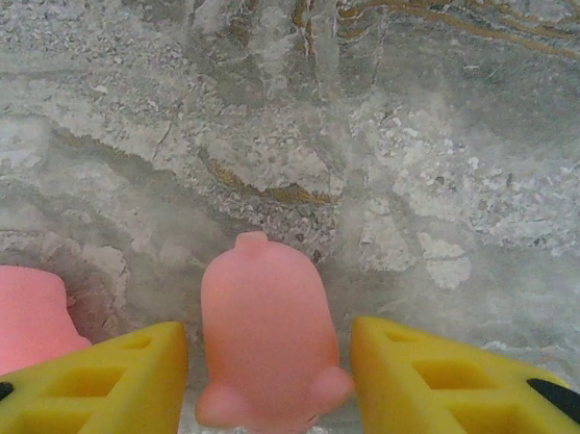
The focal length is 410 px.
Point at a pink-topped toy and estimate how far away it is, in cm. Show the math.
Location: (278, 377)
Endpoints: (203, 330), (335, 336)
Apparent span = sqrt((335 - 203)**2 + (336 - 330)**2) = 132 px
Physical span ~ 2.9 cm
Depth = focal length * physical span / apparent span = 410 * 2.9 / 132 = 9.0 cm
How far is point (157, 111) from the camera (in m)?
0.112
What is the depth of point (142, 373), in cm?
6.7
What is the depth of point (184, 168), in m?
0.111
